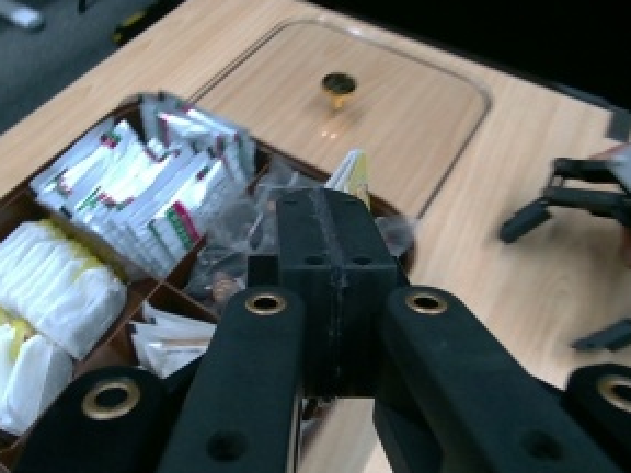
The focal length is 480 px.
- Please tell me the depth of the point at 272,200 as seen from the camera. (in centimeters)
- Around 32.5 cm
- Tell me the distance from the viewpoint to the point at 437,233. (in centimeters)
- Around 39.0 cm
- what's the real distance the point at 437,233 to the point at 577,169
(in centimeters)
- Around 10.7 cm
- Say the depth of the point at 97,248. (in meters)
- Around 0.314 m
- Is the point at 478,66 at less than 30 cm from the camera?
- Nope
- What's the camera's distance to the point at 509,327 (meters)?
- Around 0.347 m
